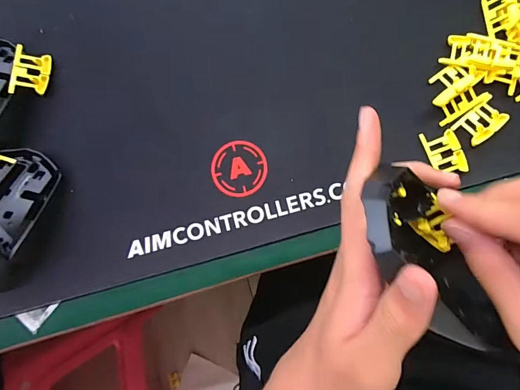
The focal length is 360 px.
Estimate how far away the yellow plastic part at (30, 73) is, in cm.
31.3
